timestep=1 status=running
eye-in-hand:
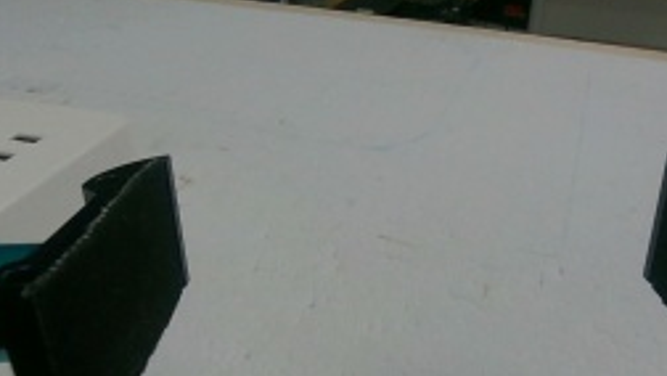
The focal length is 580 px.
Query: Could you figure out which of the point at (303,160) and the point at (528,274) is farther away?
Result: the point at (303,160)
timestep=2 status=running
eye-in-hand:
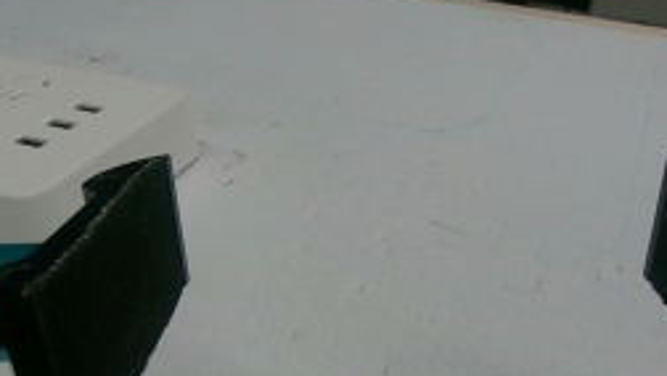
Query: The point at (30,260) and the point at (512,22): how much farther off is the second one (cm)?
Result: 33.7 cm
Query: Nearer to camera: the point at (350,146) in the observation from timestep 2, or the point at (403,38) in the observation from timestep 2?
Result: the point at (350,146) in the observation from timestep 2
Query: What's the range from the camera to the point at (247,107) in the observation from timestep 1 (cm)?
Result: 32.4 cm
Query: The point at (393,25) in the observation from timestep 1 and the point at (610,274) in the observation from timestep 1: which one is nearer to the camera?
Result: the point at (610,274) in the observation from timestep 1
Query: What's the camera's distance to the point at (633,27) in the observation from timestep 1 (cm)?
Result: 166.0 cm
